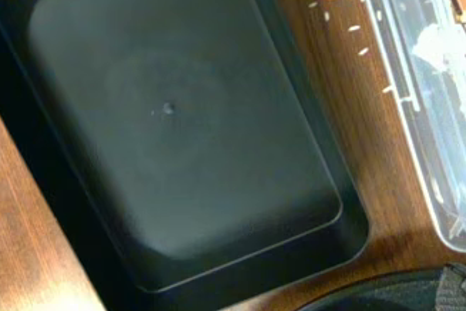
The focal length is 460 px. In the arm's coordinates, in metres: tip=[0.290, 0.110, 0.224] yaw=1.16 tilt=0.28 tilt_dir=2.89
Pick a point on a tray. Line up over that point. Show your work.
Tray: pixel (118, 22)
Where the gripper would land: (230, 117)
Offset right in the image ≈ -0.076 m
Offset up in the image ≈ 0.065 m
Image right, in the arm's axes = (cos(yaw), sin(yaw)) = (cos(1.16), sin(1.16)) = (0.399, 0.917)
Image up, in the arm's axes = (-sin(yaw), cos(yaw)) = (-0.917, 0.399)
Move = offset right × image right + offset up × image up = -0.076 × (0.399, 0.917) + 0.065 × (-0.917, 0.399) = (-0.090, -0.044) m
Target = tip + move = (0.290, 0.110) + (-0.090, -0.044) = (0.200, 0.066) m
Distance to move = √((-0.090)² + (-0.044)²) = 0.100 m
Lined up already (within 0.02 m)? 0.100 ≥ 0.02, so no
